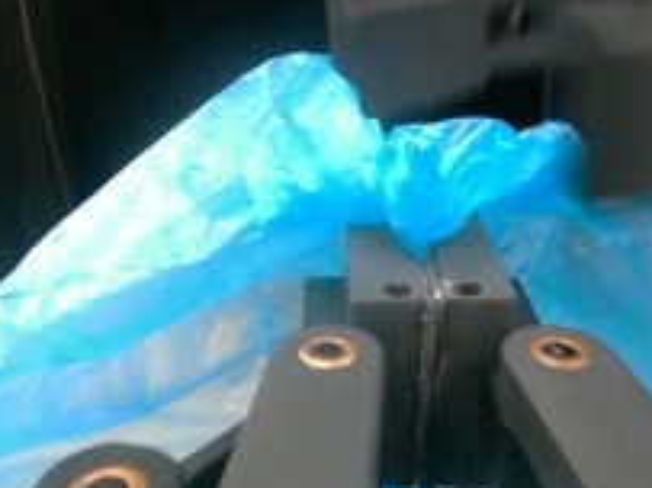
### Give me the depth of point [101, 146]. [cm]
169.6cm

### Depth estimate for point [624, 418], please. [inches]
2.5in

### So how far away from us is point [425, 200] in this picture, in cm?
9.6cm

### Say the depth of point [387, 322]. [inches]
3.2in

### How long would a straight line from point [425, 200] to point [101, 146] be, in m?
1.713m

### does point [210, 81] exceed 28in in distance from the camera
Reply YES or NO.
YES

